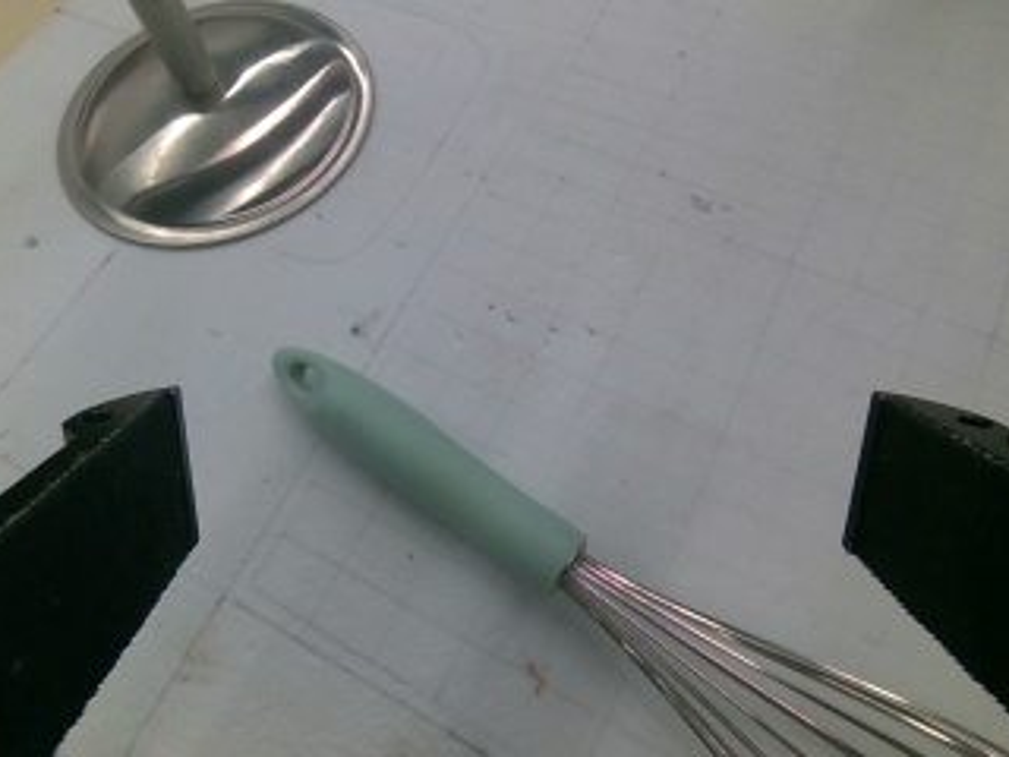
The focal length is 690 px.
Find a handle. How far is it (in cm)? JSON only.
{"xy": [361, 417], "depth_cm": 22.7}
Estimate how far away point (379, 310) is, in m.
0.267
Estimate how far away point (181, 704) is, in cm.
21.4
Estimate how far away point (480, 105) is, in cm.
30.7
